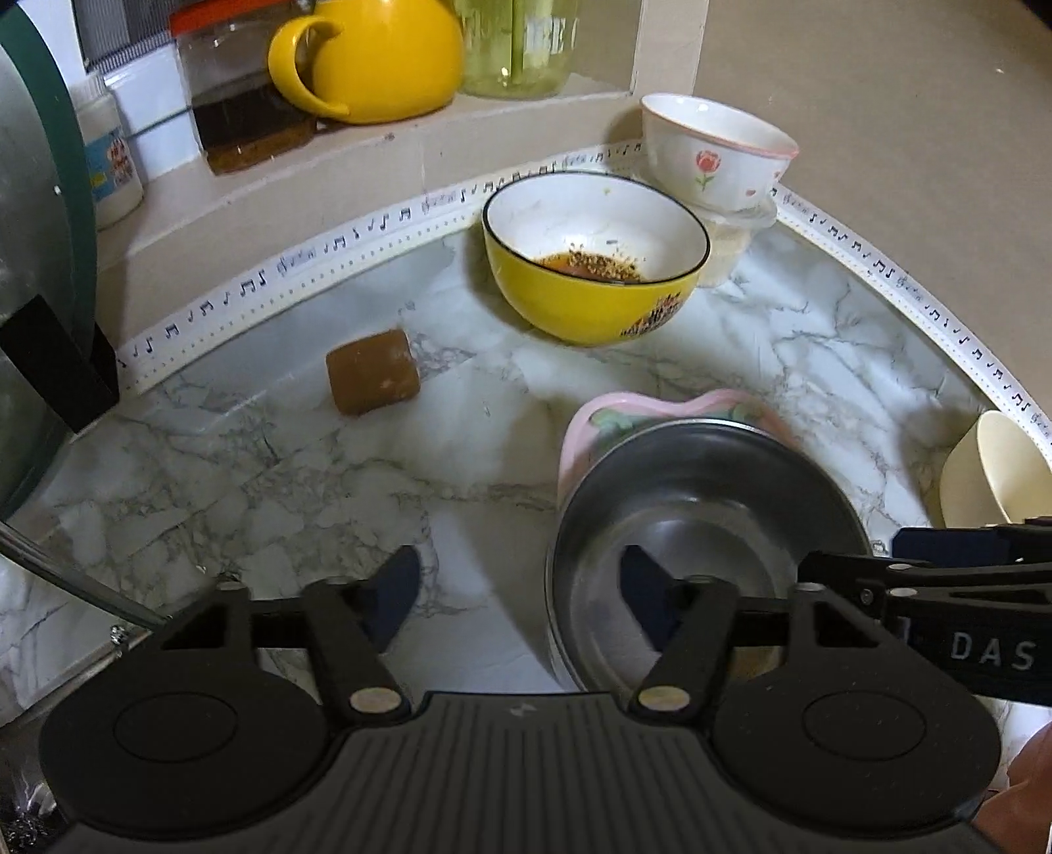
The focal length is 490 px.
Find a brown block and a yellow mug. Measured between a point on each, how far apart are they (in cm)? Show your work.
Brown block: at (373, 370), depth ~ 26.3 cm
Yellow mug: at (374, 52), depth ~ 18.7 cm
Offset in the image plane ~ 16.1 cm
Depth offset = 26.3 - 18.7 = 7.6 cm
Total distance = sqrt(offset in the image plane**2 + depth offset**2) = sqrt(16.1**2 + 7.6**2) = 17.8 cm
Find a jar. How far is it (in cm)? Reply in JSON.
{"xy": [242, 98], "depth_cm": 17.3}
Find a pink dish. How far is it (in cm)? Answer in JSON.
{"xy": [657, 408], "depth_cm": 18.3}
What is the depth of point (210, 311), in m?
0.22
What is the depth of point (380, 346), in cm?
27.2
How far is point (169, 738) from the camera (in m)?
0.04
